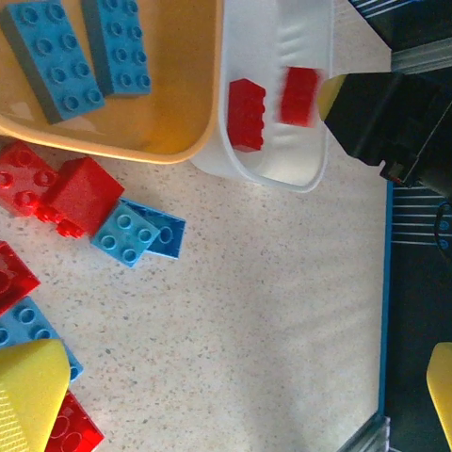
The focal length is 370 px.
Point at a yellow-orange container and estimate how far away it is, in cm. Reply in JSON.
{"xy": [163, 126], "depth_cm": 27.5}
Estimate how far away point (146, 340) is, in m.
0.295
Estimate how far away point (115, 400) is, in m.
0.275
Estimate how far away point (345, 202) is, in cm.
56.9
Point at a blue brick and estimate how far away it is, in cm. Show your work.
Location: (38, 28)
Opposite edges: (24, 71), (78, 43)
Span in the image = sqrt((78 - 24)^2 + (71 - 43)^2) = 61 px
Actual span: about 3.5 cm
Distance = focal length * actual span / span in the image = 370 * 3.5 / 61 = 21.2 cm
